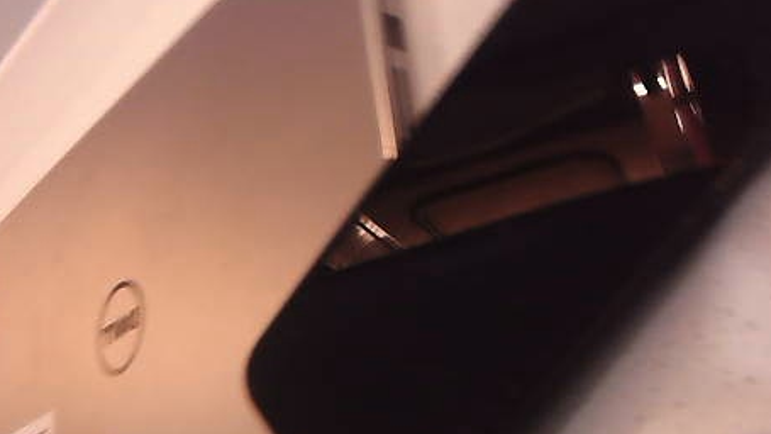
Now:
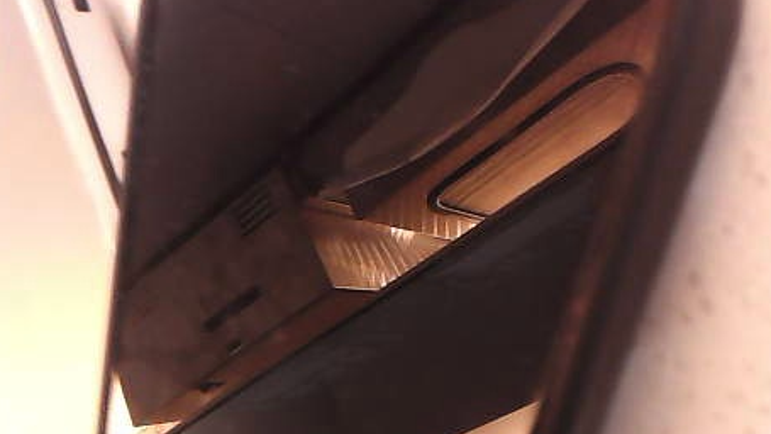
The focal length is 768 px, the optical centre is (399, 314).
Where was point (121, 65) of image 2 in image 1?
out of view
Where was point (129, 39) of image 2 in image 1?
out of view
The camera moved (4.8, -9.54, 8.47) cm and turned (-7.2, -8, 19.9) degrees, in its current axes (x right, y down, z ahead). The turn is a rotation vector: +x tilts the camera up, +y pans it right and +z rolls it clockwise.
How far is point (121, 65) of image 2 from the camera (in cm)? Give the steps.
Match in image 1: out of view, so can't triangulate
Depth by eye ≈ 16.2 cm
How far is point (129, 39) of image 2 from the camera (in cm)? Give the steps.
Match in image 1: out of view, so can't triangulate
Depth by eye ≈ 15.7 cm
